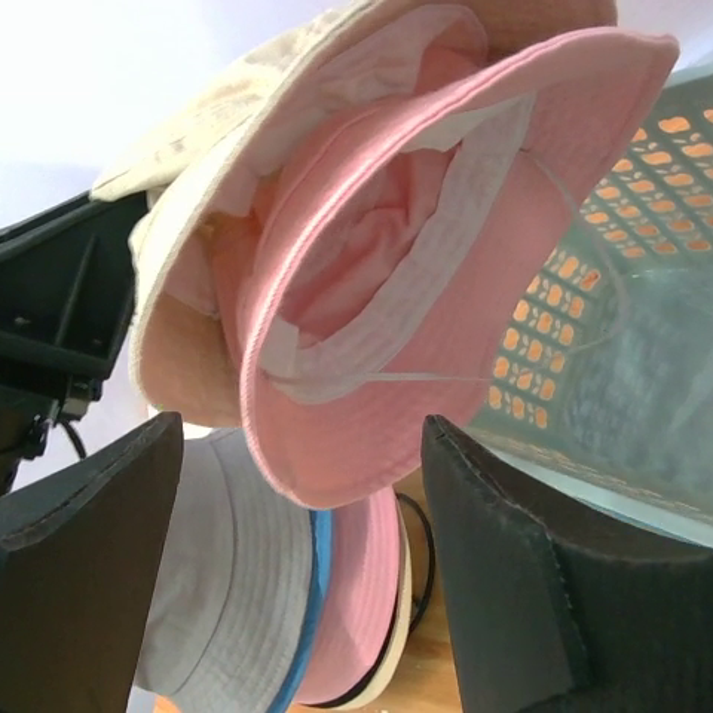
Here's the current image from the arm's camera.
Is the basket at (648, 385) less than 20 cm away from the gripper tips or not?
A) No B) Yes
A
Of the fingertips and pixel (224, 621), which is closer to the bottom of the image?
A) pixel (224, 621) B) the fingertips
A
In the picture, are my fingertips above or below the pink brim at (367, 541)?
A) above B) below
A
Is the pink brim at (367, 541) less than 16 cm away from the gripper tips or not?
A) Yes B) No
B
